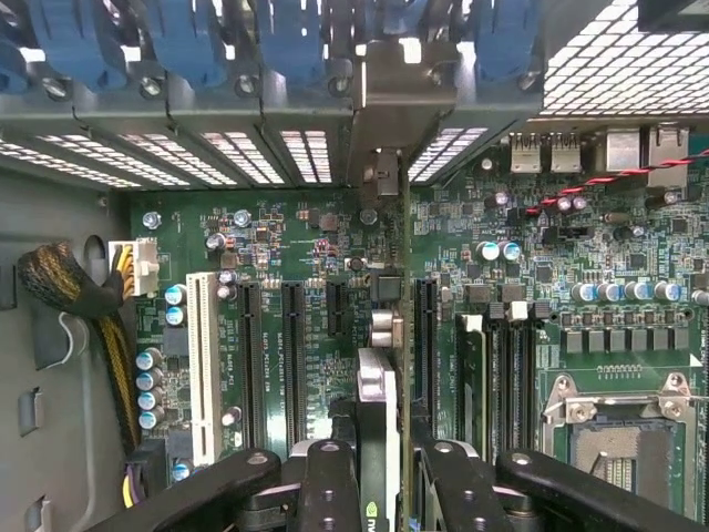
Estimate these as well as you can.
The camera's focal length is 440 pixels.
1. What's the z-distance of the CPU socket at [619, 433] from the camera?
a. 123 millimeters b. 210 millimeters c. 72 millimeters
b
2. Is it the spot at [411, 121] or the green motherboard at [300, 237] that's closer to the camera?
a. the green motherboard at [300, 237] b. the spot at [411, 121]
b
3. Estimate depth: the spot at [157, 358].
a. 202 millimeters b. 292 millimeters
a
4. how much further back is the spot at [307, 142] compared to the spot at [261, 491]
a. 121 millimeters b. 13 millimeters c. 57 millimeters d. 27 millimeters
d
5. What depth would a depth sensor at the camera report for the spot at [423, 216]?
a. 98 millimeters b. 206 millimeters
b
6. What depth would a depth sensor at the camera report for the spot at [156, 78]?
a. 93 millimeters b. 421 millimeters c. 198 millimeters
a
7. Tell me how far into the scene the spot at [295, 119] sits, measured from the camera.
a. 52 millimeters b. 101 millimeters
b
